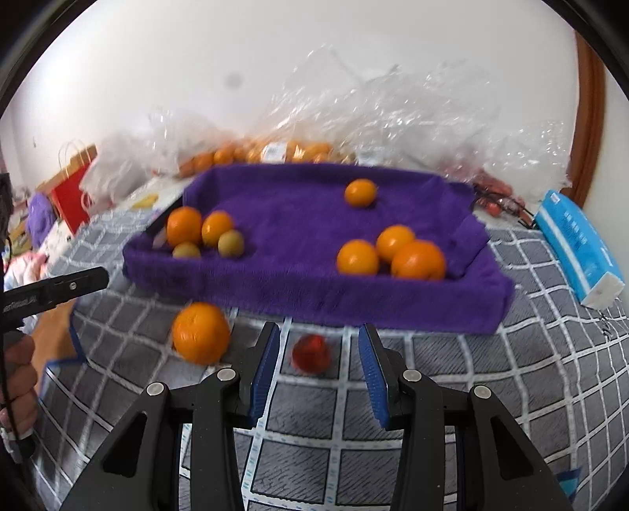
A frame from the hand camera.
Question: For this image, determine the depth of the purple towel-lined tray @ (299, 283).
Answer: 15.2 centimetres

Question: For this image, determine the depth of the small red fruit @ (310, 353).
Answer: 13.0 centimetres

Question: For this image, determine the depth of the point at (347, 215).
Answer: 25.9 centimetres

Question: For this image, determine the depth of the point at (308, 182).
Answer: 30.7 centimetres

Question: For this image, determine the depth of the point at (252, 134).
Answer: 40.4 centimetres

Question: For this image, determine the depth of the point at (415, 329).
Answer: 15.4 centimetres

